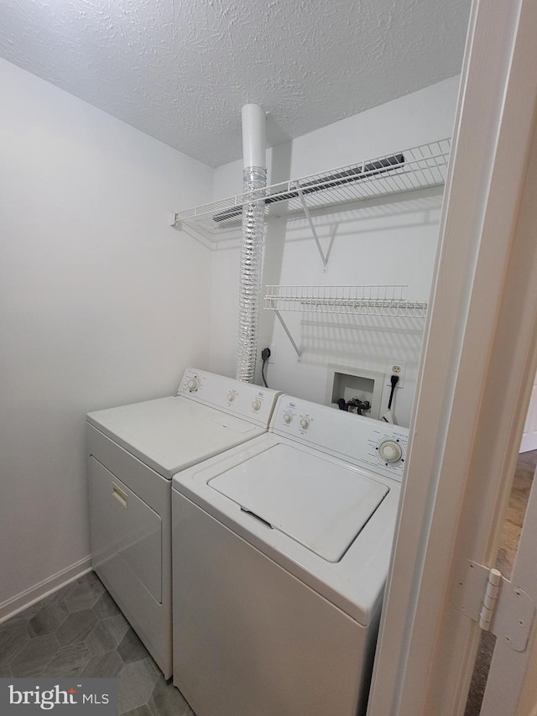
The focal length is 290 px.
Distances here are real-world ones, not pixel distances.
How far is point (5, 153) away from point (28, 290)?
22.3 inches

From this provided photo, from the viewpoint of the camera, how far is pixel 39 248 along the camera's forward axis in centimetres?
137

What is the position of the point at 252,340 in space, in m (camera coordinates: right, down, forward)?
(-0.09, -0.10, 1.69)

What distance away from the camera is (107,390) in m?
1.69

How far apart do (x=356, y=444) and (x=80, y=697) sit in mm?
1394

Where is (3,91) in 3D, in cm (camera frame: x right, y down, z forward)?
(-110, -111, 122)

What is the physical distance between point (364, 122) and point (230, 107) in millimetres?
657

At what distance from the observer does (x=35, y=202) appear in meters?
1.34

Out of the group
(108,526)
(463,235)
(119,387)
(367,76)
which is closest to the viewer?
(463,235)

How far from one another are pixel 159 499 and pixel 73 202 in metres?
1.47

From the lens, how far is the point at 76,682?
1.17 meters

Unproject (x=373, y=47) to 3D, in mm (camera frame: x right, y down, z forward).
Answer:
(389, -1147, 1080)

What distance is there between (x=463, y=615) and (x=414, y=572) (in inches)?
3.4

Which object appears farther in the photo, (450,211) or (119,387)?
(119,387)

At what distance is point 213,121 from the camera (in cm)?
154

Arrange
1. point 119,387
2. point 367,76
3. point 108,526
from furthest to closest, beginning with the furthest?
1. point 119,387
2. point 108,526
3. point 367,76

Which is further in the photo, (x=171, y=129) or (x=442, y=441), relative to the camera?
(x=171, y=129)

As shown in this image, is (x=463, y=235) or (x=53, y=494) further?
(x=53, y=494)

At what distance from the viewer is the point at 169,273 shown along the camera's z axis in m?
1.89

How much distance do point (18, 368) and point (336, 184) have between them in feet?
5.68

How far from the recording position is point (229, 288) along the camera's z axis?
2039 mm

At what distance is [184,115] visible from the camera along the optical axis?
1505 millimetres

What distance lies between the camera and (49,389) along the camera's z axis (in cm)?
148
